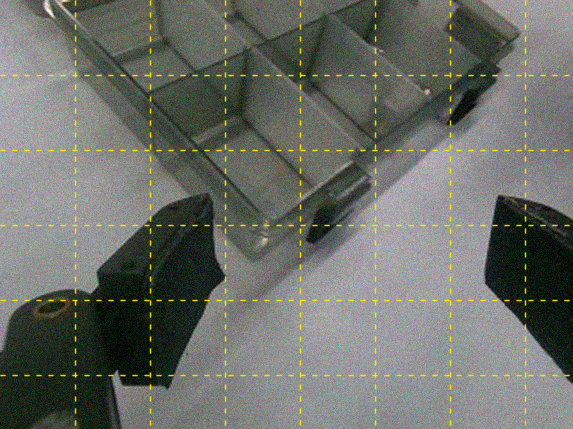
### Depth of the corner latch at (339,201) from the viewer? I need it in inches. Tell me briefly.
The camera is 5.7 in from the corner latch at (339,201).

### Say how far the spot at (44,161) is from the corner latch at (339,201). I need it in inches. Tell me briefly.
Roughly 4.8 in in a straight line.

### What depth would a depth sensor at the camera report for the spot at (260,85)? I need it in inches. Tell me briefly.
6.6 in or so.

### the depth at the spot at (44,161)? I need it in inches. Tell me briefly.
Somewhere near 6.5 in.

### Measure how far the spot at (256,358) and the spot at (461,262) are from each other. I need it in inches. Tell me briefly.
~4.2 in

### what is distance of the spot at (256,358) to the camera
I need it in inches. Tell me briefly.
Roughly 5.7 in from the viewpoint.

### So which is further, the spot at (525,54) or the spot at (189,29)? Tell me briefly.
The spot at (525,54) is further.

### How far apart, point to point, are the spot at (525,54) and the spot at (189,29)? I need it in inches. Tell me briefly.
~9.6 in

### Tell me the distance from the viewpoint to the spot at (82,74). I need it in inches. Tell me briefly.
Approximately 7.2 in.

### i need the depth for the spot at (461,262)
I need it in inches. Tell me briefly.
7.1 in or so.

